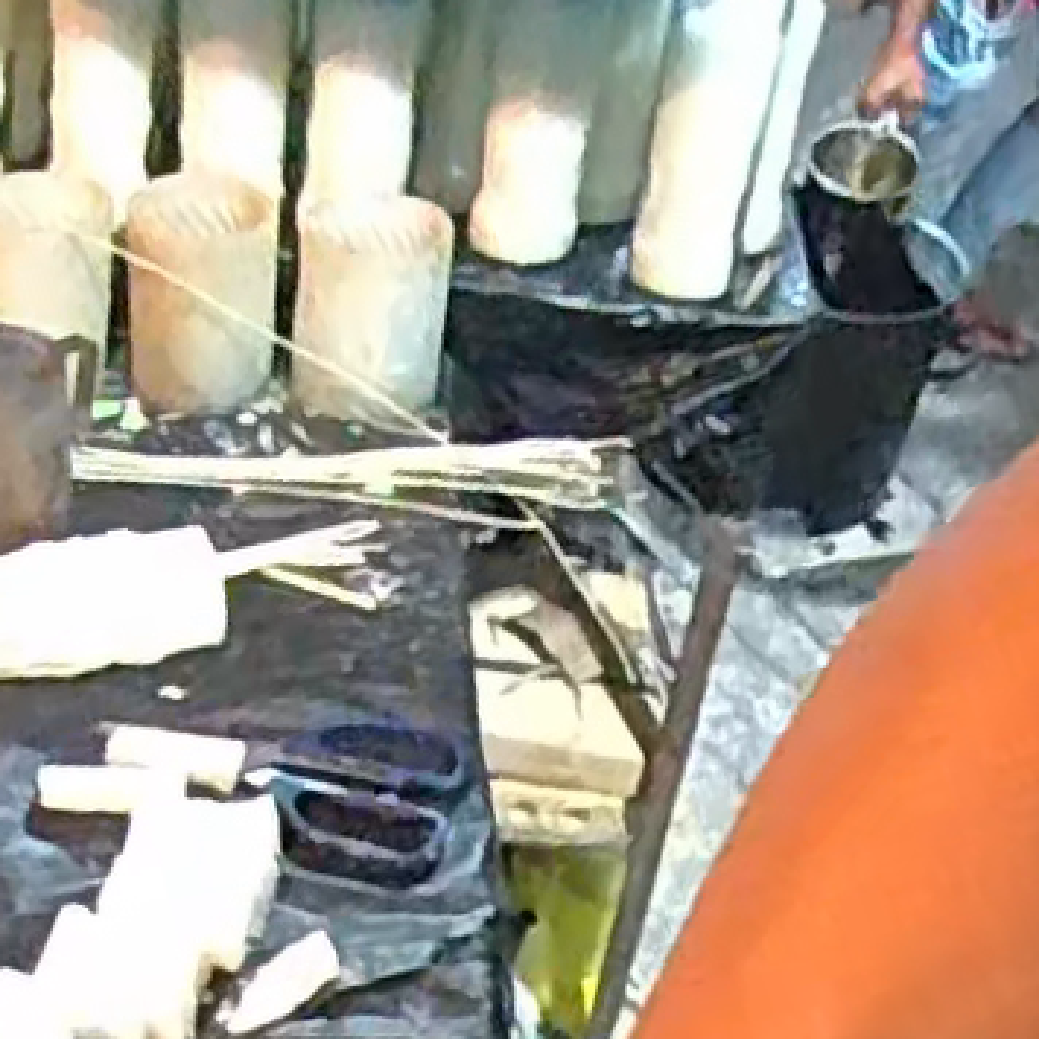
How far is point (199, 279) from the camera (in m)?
0.97
